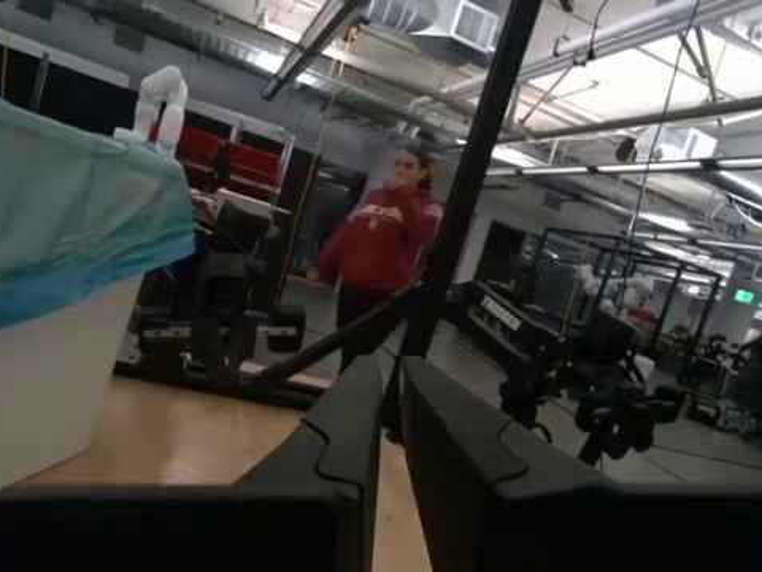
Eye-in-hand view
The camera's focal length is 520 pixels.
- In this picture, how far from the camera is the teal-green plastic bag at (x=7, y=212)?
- 13.5 inches
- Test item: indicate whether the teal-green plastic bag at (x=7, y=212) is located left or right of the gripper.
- left
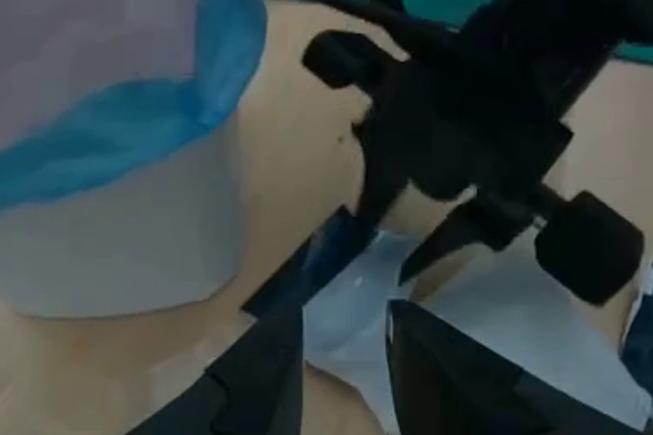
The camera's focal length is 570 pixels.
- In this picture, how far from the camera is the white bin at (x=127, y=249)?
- 10.1 inches
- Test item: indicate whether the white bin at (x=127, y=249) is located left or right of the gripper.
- left
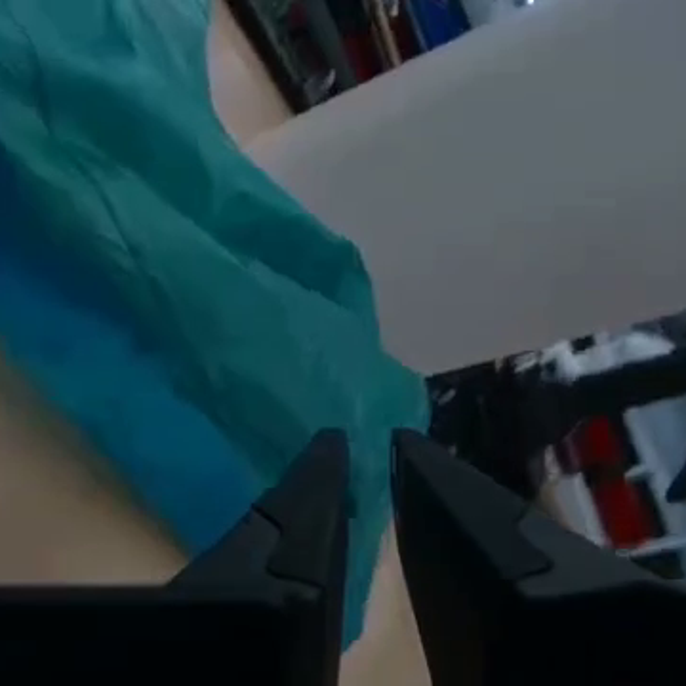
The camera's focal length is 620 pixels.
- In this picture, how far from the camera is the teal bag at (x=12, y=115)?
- 5.1 inches
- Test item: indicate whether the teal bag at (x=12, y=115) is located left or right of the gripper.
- left
